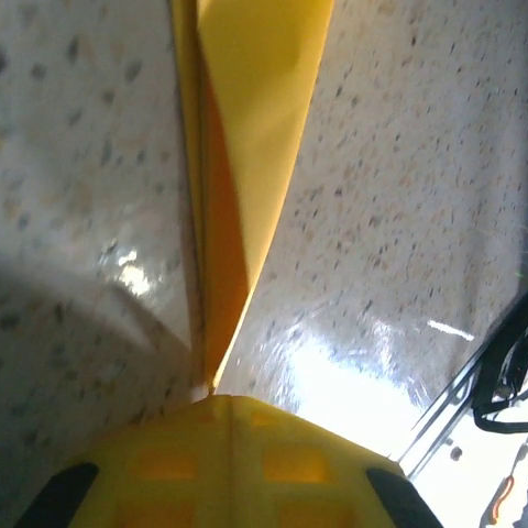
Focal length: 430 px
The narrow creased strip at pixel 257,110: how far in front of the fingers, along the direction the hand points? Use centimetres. Around 0.6 cm to go.
